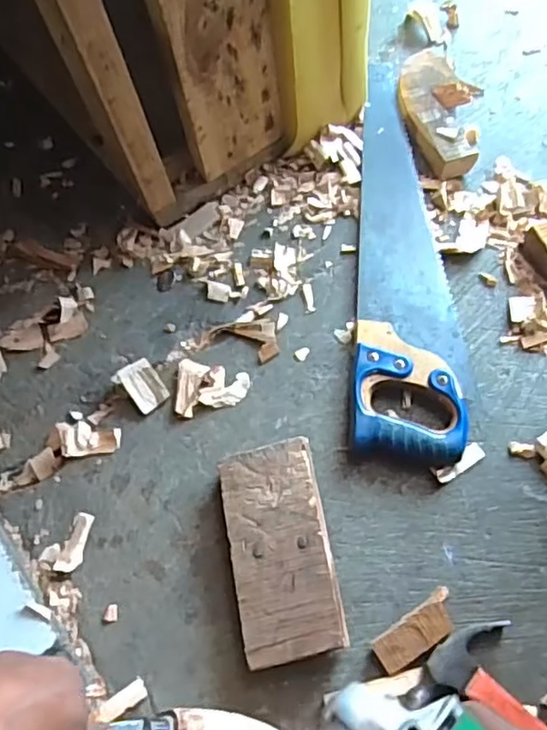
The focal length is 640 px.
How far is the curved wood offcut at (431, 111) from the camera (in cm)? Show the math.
Opposite edges: (419, 51), (450, 179)
True size ≈ 15.2 cm
Size in pixels = √((450 - 419)² + (179 - 51)²) = 132 px
Distance from the camera = focal length · true size / size in pixels = 640 · 15.2 / 132 = 73.7 cm
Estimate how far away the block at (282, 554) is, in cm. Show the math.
Opposite edges: (256, 447), (300, 660)
True size ≈ 18.3 cm
Size in pixels = √((300 - 256)² + (660 - 447)²) = 217 px
Distance from the camera = focal length · true size / size in pixels = 640 · 18.3 / 217 = 54.0 cm
